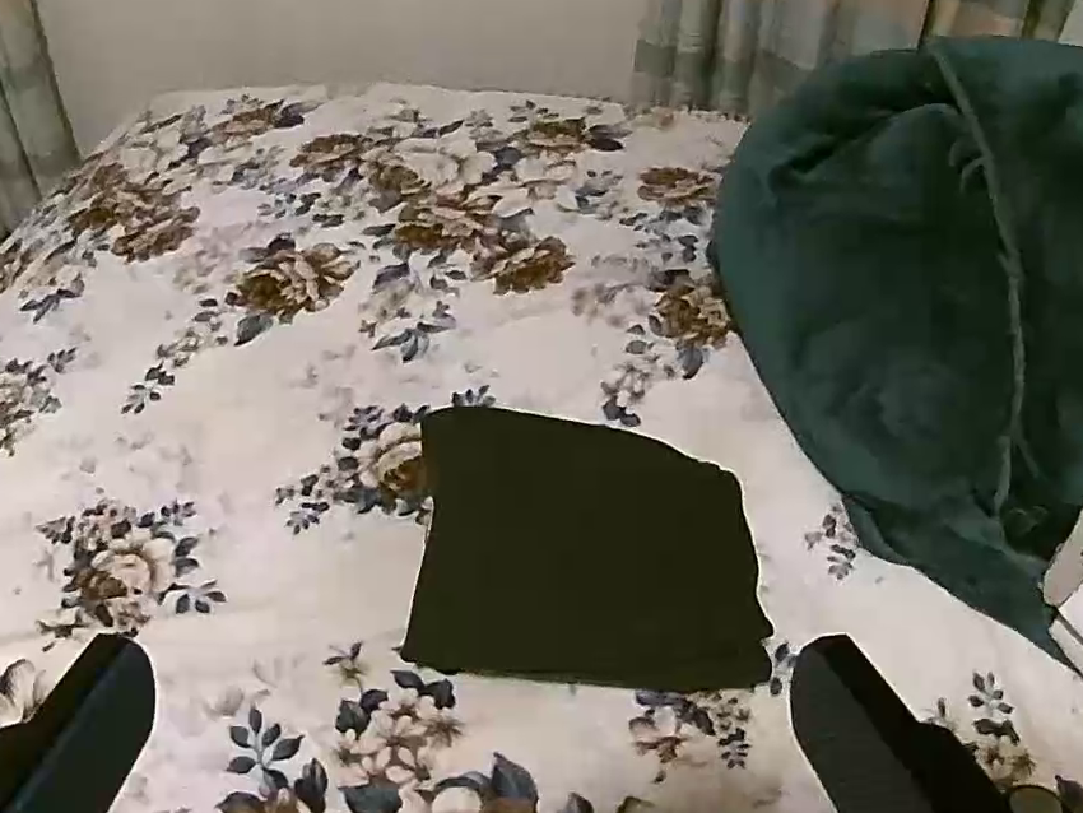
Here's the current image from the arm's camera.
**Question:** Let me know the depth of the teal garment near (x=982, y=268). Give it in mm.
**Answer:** approximately 757 mm

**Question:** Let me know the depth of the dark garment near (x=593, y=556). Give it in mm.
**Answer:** approximately 720 mm

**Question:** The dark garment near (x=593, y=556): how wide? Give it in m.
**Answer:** approximately 0.317 m

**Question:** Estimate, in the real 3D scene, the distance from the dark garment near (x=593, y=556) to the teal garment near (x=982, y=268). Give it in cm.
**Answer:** approximately 57.1 cm

